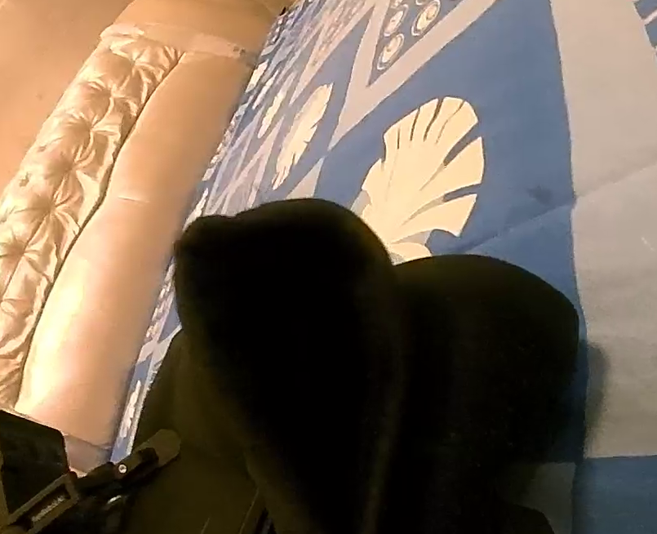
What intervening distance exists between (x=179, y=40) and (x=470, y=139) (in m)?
1.60

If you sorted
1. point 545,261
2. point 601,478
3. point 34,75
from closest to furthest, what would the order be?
point 601,478 → point 545,261 → point 34,75

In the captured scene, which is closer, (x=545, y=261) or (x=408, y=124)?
(x=545, y=261)

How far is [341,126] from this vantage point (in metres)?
0.42

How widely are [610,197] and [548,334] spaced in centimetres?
5.3

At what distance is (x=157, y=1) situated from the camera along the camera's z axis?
159.7cm

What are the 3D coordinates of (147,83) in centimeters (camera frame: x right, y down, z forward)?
(-58.1, -59.5, 145.9)

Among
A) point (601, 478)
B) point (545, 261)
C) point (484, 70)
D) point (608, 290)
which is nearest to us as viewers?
point (601, 478)

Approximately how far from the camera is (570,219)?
14.1 cm

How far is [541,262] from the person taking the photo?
0.476 ft

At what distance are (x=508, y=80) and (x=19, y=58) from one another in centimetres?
202.9

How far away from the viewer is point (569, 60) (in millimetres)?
174

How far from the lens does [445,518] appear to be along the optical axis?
0.08 metres

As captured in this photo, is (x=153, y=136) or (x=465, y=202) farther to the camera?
(x=153, y=136)

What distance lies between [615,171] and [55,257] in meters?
1.30

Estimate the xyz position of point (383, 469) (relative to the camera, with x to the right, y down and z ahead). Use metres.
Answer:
(0.010, 0.038, 0.089)

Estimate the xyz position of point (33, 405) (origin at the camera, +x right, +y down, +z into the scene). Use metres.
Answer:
(-0.685, 0.288, 0.979)

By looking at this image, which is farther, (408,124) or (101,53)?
(101,53)

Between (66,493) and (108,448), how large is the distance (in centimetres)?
89.6

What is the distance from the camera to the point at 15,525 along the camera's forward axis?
0.746 feet

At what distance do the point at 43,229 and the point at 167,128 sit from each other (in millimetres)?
452

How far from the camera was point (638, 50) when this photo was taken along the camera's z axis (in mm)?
139

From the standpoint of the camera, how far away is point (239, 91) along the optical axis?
151.4 cm
